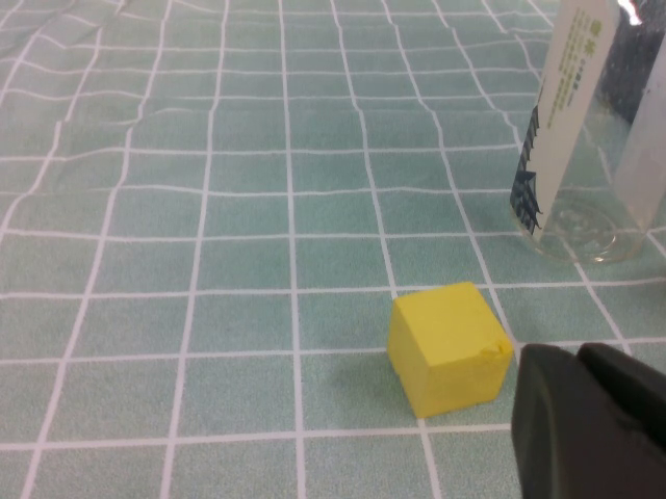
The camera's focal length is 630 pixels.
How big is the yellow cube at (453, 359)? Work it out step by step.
True size ~ 4.8 cm
Edge pixels: (434, 289), (466, 406)
Size in the image = sqrt((466 - 434)**2 + (406 - 289)**2) = 121 px
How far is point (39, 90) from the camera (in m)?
0.434
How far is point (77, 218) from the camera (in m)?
0.331
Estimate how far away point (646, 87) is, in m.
0.262
